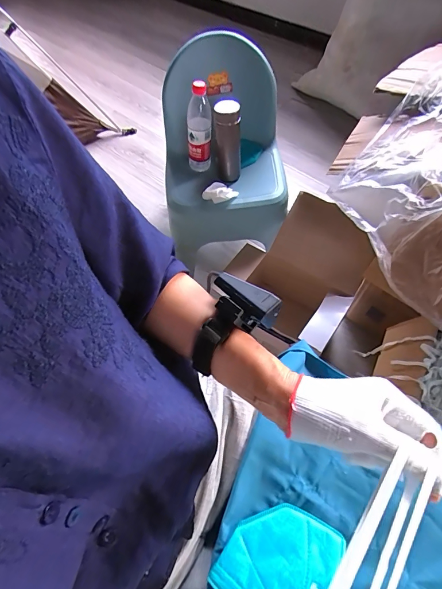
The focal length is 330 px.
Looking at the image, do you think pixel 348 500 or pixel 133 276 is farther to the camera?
pixel 348 500

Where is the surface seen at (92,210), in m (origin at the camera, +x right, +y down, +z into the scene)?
(-0.089, -0.059, 0.230)

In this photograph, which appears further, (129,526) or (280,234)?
(280,234)

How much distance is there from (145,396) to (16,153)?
16.7 cm

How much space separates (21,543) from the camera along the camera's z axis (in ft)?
0.667

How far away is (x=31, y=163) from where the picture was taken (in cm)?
17.9

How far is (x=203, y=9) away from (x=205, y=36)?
4.401 feet

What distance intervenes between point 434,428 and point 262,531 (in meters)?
0.213

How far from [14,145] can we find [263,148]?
0.892 metres

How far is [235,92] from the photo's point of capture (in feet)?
2.944

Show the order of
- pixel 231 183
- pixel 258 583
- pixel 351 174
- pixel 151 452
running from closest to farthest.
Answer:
pixel 151 452, pixel 258 583, pixel 351 174, pixel 231 183

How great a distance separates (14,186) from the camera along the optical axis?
6.61 inches

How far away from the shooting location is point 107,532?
10.82 inches

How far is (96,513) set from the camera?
0.260 meters

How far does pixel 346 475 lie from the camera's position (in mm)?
387

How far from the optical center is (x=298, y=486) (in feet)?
1.257

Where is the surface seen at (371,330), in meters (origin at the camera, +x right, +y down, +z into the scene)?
(0.438, 0.105, 0.985)

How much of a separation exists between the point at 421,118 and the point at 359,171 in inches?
5.98

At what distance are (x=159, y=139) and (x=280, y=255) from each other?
34.69 inches

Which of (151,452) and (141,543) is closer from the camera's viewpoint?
(151,452)

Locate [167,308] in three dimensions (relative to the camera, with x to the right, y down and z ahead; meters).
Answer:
(-0.055, 0.014, 0.346)

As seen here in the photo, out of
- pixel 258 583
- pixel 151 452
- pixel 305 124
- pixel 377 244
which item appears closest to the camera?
pixel 151 452

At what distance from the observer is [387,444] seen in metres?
0.246
